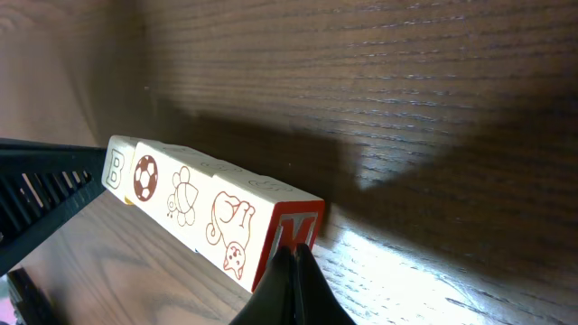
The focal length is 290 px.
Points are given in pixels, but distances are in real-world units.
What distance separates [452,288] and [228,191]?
0.254ft

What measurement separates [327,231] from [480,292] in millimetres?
52

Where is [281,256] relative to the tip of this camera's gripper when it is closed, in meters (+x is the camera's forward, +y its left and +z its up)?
(-0.013, 0.001, 0.008)

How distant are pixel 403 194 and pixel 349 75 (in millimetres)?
44

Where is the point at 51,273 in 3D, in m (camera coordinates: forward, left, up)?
(0.394, 0.319, -0.153)

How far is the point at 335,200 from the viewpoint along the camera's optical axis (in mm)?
112

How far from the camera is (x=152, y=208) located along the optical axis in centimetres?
12.5

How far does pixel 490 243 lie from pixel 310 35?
0.294ft

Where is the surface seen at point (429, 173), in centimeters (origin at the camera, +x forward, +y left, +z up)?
(9.0, -4.4, -0.4)

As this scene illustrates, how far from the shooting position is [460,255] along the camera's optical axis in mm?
88

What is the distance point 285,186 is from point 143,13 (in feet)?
0.458

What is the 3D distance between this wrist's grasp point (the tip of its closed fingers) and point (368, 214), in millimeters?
35

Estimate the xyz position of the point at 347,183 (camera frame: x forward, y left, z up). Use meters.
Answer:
(0.108, -0.022, -0.008)

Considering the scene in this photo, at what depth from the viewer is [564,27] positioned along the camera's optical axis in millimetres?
68

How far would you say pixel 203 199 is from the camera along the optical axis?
0.105 meters

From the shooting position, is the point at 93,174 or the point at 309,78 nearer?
the point at 309,78

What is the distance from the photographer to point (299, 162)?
0.119 metres

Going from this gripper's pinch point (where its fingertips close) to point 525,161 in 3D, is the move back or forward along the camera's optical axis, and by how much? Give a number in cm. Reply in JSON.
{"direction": "back", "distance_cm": 1.9}

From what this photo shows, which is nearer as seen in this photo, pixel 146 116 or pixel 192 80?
pixel 192 80

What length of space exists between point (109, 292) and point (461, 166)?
0.311 metres

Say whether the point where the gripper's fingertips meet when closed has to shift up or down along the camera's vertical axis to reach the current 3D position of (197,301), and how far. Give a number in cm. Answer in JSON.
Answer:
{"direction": "down", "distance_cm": 5.2}

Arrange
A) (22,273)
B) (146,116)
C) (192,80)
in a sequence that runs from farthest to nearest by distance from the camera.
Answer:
(22,273) > (146,116) > (192,80)

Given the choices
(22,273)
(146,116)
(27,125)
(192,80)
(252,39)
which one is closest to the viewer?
(252,39)

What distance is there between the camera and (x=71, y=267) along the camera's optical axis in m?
0.332

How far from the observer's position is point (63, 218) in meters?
0.158

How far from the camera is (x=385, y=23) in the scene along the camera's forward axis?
92 mm

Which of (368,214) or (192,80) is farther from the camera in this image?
(192,80)
